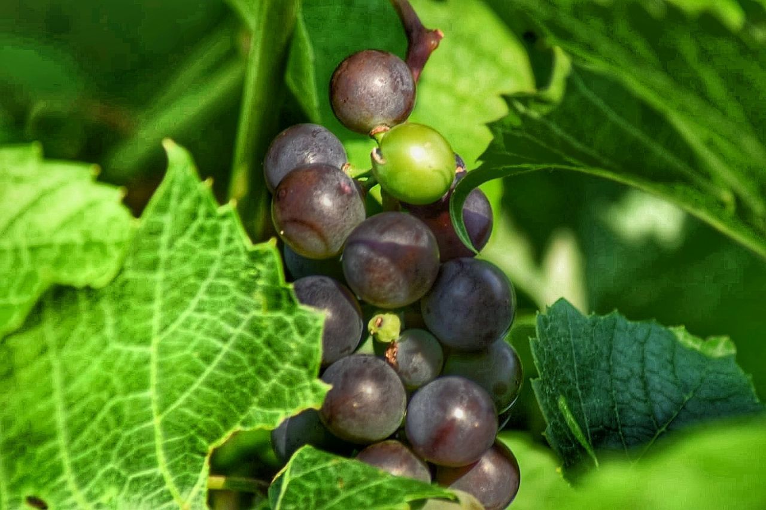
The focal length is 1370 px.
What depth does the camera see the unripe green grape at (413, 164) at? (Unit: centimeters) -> The z-distance from the camera to the unripe green grape at (413, 164) is 22.6cm.
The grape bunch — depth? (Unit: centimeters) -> The depth at the grape bunch is 22.8cm.
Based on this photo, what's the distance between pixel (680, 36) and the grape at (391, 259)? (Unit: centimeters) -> The grape at (391, 259) lies at a distance from pixel (680, 36) of about 6.3cm.
